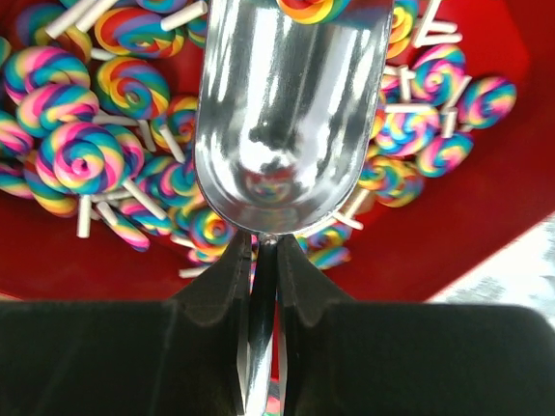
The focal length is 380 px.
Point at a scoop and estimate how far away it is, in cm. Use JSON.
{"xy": [289, 92], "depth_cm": 11.6}
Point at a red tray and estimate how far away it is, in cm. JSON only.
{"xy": [24, 252], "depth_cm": 13.6}
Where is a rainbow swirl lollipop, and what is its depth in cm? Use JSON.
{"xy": [487, 99], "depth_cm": 16.9}
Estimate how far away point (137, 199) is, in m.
0.155
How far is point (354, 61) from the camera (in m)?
0.115
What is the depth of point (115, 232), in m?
0.164
